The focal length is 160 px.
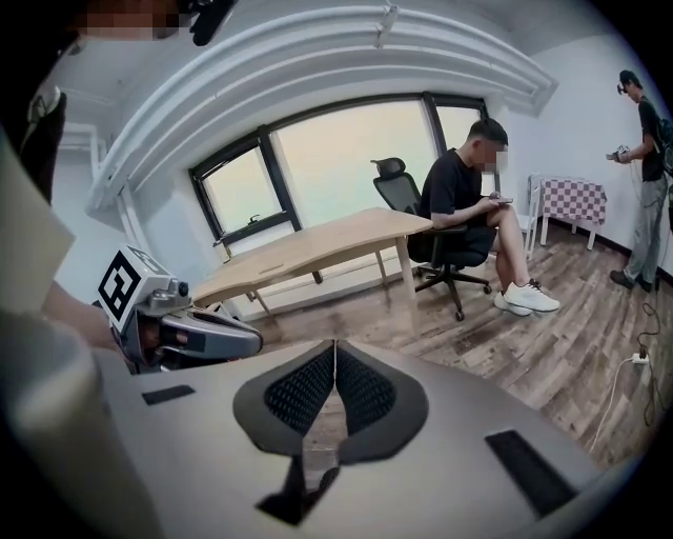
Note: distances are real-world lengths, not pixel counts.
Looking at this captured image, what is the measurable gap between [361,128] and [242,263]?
1542 mm

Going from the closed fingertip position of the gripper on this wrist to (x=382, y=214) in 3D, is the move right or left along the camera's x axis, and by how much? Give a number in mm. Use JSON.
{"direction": "right", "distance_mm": 284}

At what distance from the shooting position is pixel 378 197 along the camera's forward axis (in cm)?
148.9

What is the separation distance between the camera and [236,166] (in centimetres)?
126.8

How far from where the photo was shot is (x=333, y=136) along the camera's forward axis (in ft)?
4.028

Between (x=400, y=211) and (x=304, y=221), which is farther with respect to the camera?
(x=304, y=221)

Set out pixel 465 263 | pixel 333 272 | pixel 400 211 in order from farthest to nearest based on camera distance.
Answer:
pixel 333 272
pixel 400 211
pixel 465 263

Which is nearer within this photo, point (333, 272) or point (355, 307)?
point (355, 307)

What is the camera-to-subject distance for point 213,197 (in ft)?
4.482

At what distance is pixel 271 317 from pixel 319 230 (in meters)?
1.150

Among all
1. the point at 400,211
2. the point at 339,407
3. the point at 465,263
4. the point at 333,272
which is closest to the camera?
the point at 339,407

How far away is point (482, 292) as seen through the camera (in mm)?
1004

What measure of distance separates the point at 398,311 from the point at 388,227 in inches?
30.93

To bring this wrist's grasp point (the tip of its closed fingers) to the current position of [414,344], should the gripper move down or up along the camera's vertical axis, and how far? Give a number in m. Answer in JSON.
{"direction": "down", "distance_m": 0.447}

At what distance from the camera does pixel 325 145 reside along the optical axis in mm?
1261

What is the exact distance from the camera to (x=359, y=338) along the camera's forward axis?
1.084m

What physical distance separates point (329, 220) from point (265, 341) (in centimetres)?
131.2

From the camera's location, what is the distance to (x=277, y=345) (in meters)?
1.238

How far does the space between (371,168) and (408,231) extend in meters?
1.131

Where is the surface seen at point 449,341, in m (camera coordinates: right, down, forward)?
(0.694, 0.468, 0.806)

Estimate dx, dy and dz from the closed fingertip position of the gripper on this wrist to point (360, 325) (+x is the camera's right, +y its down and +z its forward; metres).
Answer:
(0.188, 0.416, 1.081)

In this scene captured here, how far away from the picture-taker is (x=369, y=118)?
116.7cm

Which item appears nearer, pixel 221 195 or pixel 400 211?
pixel 400 211

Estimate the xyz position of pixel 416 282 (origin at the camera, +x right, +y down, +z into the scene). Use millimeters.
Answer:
(756, 161, 1407)

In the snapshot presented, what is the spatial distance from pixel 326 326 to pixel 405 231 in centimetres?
101.7

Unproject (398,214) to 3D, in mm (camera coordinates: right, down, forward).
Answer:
(333, -280, 815)

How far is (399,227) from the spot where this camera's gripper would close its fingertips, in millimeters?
619
